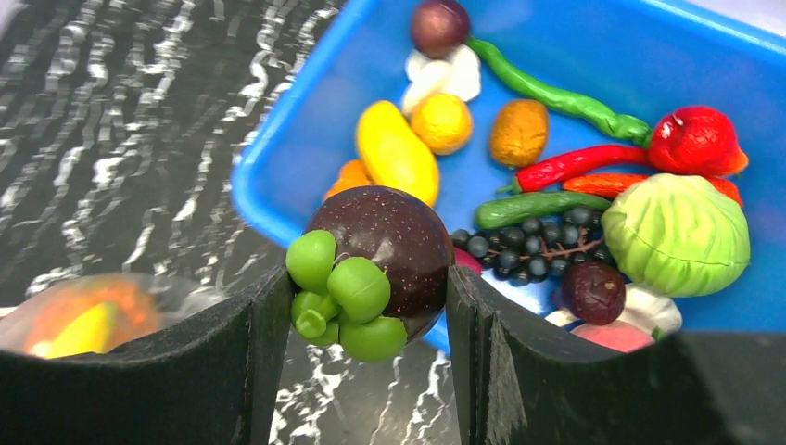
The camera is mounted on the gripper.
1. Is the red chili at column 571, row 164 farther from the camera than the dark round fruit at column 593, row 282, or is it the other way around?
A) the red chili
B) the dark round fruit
A
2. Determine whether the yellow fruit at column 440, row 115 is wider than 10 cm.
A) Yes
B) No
B
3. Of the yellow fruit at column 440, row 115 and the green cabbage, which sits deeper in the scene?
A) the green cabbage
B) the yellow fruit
B
